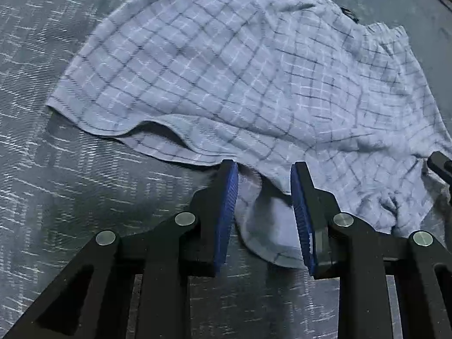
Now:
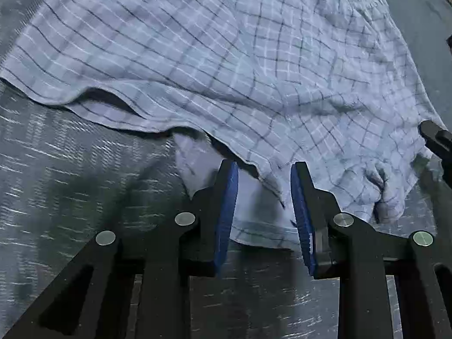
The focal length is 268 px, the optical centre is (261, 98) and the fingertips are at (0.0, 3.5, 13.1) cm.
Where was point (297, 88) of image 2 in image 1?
[331, 126]
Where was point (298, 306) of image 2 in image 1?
[322, 320]
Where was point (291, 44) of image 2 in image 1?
[322, 82]
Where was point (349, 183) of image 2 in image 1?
[368, 212]
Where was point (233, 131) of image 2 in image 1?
[273, 165]
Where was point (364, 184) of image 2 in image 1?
[380, 211]
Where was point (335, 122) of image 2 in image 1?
[355, 157]
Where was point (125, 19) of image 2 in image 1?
[172, 56]
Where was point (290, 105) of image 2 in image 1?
[323, 141]
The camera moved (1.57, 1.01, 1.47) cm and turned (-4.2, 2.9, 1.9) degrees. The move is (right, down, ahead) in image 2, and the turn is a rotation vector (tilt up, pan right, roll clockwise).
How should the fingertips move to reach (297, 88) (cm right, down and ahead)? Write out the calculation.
In image 1: (331, 126)
Lens distortion: small
Without the rotation = (331, 126) rotated by (4.2, -2.9, -1.9) degrees = (317, 104)
Parallax in x = 317 − 297 = 20 px
Pixels from centre = 317 − 261 = 56 px
Depth = (focal length × move right − pixels from centre × move ahead) ÷ parallax = (268 × 1.57 − 56 × 1.47) ÷ 20 = (420.76 − 82.32) ÷ 20 = 338.44 ÷ 20 = 16.9 cm
Right of the camera = (x − centre x) × depth ÷ focal length = (297 − 261) × 16.9 ÷ 268 = 2.3 cm
Down from the camera = (y − centre y) × depth ÷ focal length = (88 − 98) × 16.9 ÷ 268 = -0.6 cm
From the fingertips = (right, down, depth) − fingertips = (2.3, -0.6, 16.9) − (0.0, 3.5, 13.1) = (2.3, -4.1, 3.8) cm
Is that point where the fingertips would close? no
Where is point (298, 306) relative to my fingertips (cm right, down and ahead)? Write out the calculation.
In image 1: (322, 320)
Lens distortion: too large to triangulate
Depth ≈ 11.7 cm
Right of the camera ≈ 2.1 cm
Down from the camera ≈ 11.8 cm
From the fingertips = (right, down, depth) − fingertips = (2.1, 11.8, 11.7) − (0.0, 3.5, 13.1) = (2.1, 8.3, -1.4) cm
Is that point where the fingertips would close? no
